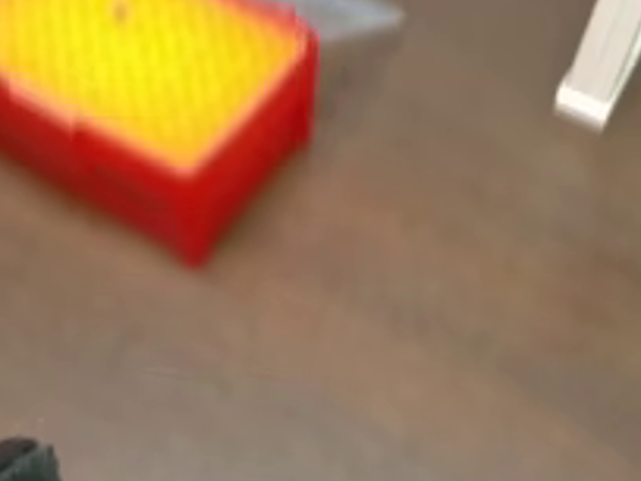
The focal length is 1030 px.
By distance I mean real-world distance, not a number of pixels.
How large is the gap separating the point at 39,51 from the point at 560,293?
0.708ft

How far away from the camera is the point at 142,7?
15.85 inches

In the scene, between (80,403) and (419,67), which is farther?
(419,67)

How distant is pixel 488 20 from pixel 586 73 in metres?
0.070

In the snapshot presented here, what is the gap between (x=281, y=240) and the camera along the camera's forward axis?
41.2 cm

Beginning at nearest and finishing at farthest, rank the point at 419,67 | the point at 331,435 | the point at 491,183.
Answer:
the point at 331,435
the point at 491,183
the point at 419,67

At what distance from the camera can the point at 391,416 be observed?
373 millimetres

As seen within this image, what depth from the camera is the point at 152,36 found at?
395 millimetres

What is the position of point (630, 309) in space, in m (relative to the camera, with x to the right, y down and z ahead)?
(0.123, 0.028, 0.400)

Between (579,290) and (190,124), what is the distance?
0.164m

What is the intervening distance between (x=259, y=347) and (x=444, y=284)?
75 mm

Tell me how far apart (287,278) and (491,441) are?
0.324 feet

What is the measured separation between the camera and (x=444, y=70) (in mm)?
467

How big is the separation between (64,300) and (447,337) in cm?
14.0

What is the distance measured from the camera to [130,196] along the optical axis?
1.283ft

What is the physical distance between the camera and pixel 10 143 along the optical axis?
1.344 feet

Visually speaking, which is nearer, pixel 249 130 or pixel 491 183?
pixel 249 130

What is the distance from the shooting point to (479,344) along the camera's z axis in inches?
15.36

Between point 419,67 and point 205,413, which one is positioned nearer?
point 205,413

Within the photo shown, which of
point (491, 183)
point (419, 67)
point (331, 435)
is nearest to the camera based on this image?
point (331, 435)

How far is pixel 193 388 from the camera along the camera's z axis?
377mm

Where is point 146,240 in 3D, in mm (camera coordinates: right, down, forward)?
(-64, -1, 409)

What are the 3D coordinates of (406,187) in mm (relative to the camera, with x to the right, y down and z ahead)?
(37, -23, 429)
